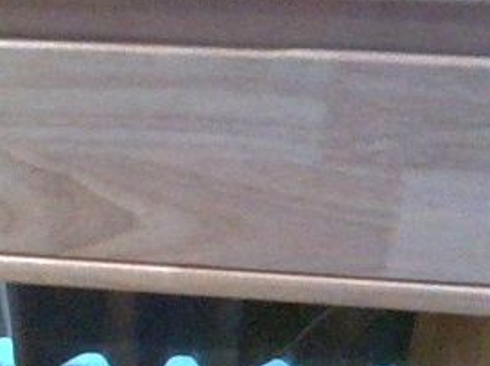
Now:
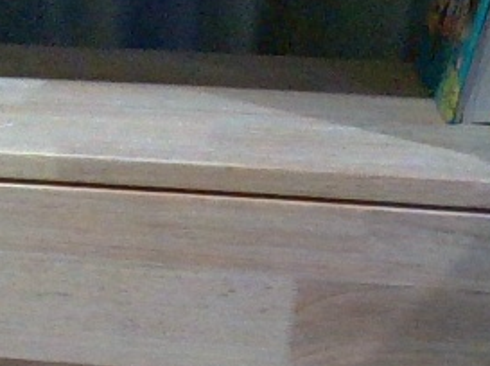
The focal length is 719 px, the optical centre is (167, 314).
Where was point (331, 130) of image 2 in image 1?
hidden
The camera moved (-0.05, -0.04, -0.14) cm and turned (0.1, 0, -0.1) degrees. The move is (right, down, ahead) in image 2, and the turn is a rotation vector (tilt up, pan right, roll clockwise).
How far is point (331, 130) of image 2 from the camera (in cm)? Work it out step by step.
Same point in image 1: hidden, so can't triangulate
Depth ≈ 47.0 cm
